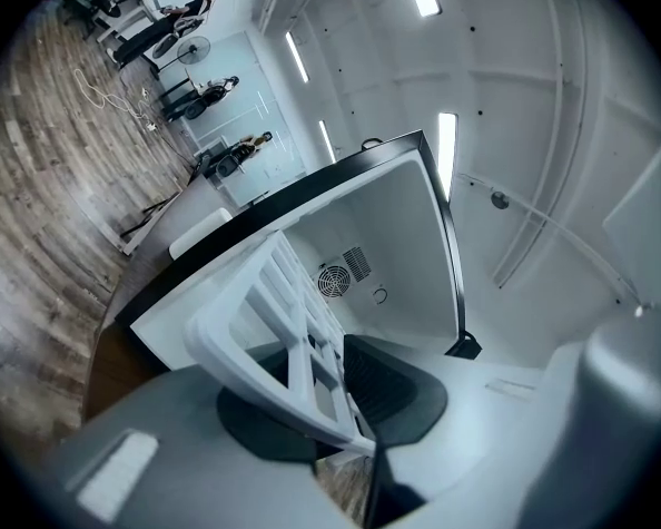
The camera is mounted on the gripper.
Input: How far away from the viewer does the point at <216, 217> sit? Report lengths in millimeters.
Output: 321mm.
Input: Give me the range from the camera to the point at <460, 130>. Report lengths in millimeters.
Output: 1332mm.
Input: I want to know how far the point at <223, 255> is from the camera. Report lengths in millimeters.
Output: 137mm.
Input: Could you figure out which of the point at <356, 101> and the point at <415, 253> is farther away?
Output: The point at <356, 101>.
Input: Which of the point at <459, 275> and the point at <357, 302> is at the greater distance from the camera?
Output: The point at <357, 302>.
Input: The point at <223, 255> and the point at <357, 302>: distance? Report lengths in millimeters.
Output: 360mm.
